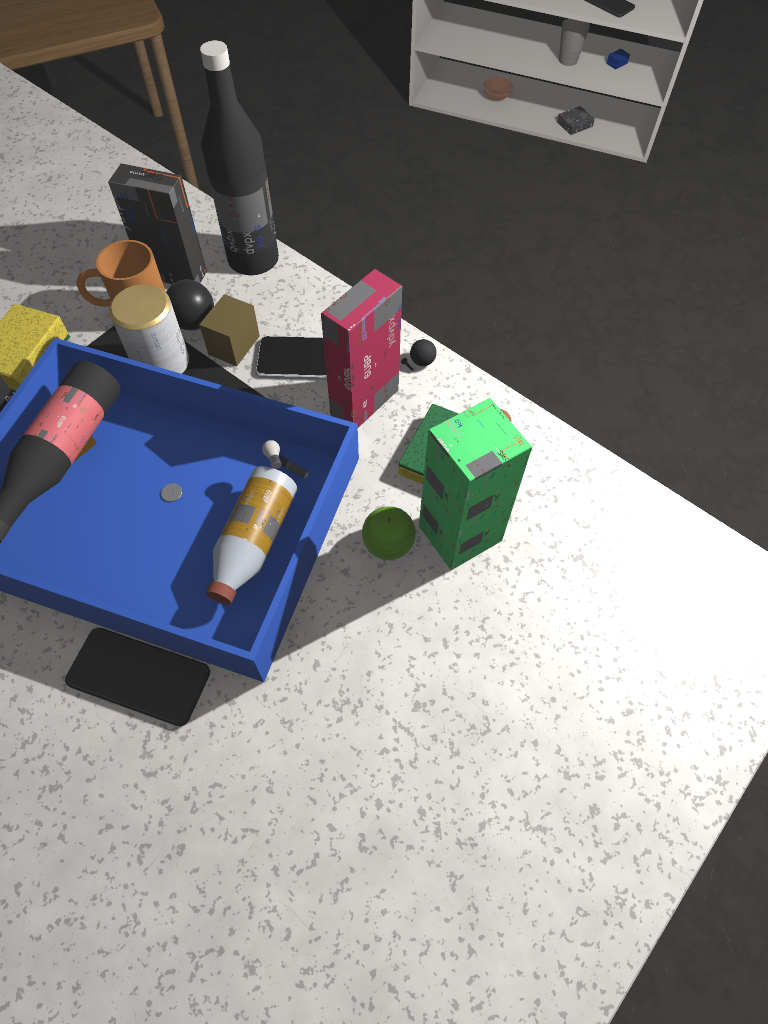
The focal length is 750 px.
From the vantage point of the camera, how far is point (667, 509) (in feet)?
2.960

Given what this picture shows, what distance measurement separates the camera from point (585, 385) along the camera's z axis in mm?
1822

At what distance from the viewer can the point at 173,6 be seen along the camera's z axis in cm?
262.1

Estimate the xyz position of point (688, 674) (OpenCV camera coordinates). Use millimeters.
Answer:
(328, 175, 804)

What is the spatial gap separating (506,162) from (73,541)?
1877 millimetres

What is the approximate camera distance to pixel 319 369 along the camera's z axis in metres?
0.992

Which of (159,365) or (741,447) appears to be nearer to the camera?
(159,365)

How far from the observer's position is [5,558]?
86.1cm

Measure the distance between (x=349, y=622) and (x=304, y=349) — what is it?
0.393 meters

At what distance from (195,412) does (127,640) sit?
0.306 metres

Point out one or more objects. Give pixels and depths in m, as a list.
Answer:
- coin [171, 492]: 0.902 m
- box [471, 481]: 0.689 m

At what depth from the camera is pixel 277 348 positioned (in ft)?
3.312

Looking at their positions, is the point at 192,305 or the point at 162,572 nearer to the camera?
the point at 162,572

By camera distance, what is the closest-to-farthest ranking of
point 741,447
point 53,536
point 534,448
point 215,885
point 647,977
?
point 215,885 < point 53,536 < point 534,448 < point 647,977 < point 741,447

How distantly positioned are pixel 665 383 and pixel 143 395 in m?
1.332

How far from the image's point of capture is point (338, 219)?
2.101 m

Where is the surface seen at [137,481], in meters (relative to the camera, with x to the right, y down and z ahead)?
(-0.301, -0.037, 0.912)

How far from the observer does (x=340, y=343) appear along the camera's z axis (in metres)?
0.820
